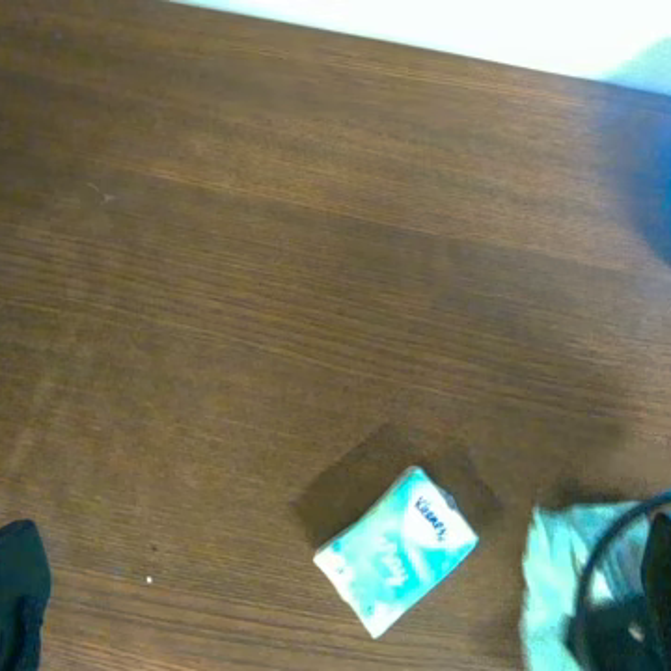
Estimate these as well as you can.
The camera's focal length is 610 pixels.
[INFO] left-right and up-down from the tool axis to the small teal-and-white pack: 2.4 cm right, 16.9 cm down
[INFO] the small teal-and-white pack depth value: 31.7 cm
